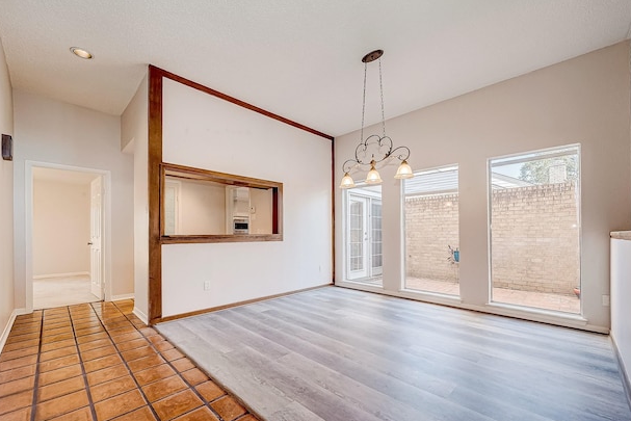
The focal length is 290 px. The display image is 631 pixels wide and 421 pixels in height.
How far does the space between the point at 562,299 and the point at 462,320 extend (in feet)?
3.87

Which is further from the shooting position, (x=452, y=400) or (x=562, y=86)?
(x=562, y=86)

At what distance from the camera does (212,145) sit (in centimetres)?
394

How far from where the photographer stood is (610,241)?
2.99m

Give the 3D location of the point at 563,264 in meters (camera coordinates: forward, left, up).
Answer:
(3.47, -2.95, -0.64)

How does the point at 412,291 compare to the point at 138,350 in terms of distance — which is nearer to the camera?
the point at 138,350

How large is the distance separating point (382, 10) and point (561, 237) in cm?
328

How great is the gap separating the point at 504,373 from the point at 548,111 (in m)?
2.99

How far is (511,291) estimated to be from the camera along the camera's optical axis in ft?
12.5

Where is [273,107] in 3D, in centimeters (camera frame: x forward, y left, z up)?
(452, 66, 163)

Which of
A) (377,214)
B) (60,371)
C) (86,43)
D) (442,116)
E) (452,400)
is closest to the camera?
(452,400)

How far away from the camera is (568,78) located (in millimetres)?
3302

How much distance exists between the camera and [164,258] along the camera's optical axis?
3.42m

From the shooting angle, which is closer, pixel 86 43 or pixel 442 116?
pixel 86 43

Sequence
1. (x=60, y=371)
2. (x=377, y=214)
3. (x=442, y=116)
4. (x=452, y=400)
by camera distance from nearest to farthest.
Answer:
1. (x=452, y=400)
2. (x=60, y=371)
3. (x=442, y=116)
4. (x=377, y=214)

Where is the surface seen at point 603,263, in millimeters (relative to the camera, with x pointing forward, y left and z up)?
(3063, -3016, -557)

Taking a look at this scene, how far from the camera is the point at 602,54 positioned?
122 inches

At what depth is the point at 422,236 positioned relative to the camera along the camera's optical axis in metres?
4.92

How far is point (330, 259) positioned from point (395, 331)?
2686 mm

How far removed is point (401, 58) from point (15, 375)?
4.56 m

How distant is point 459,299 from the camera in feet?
13.3

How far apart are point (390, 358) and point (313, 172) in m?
3.65

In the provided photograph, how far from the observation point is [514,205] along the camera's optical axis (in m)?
3.78
